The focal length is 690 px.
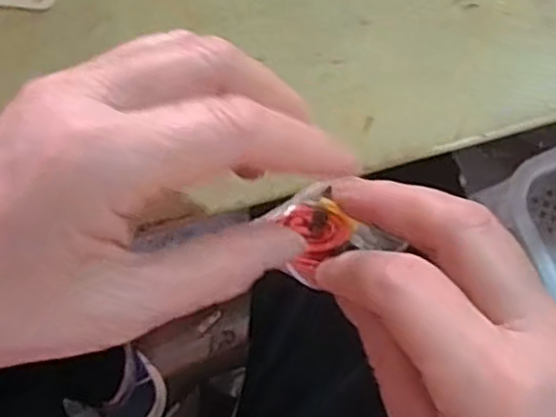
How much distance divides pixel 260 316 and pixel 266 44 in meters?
0.21

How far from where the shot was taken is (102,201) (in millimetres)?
177

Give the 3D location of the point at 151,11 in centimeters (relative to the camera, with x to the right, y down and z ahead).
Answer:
(-5.7, -9.0, 30.7)

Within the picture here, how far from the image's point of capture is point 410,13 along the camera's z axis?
0.30m

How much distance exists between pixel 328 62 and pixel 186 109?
0.13 m

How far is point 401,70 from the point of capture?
0.30 meters

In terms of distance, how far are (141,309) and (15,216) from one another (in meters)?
0.04

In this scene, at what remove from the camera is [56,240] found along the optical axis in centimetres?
17.8

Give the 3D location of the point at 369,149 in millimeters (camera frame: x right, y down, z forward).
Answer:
(40, -26, 296)

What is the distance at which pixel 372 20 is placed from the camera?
0.995 ft

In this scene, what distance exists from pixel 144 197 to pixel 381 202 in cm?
8.2

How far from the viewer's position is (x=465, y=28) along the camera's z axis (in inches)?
11.80

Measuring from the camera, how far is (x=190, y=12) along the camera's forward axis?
1.008 ft

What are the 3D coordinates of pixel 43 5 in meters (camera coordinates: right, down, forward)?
(-0.108, -0.094, 0.311)

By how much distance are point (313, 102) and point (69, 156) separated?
5.73 inches

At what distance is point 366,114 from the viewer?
11.73 inches

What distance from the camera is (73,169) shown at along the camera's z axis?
0.18m
